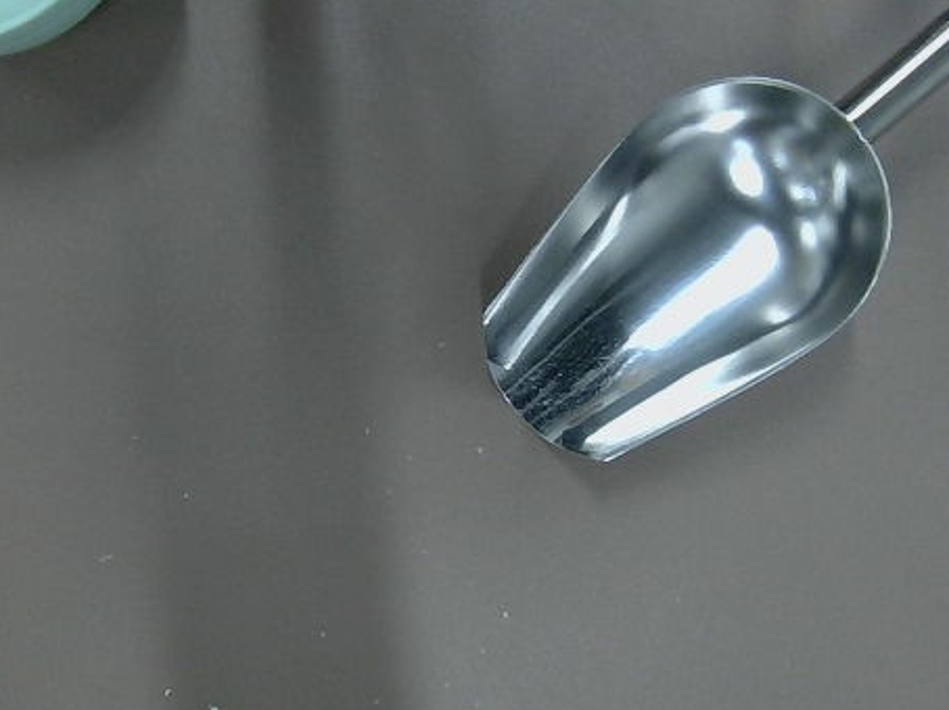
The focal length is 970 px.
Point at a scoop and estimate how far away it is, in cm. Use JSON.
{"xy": [699, 280], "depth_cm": 34.2}
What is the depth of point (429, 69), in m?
0.37
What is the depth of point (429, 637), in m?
0.37
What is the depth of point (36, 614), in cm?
37.6
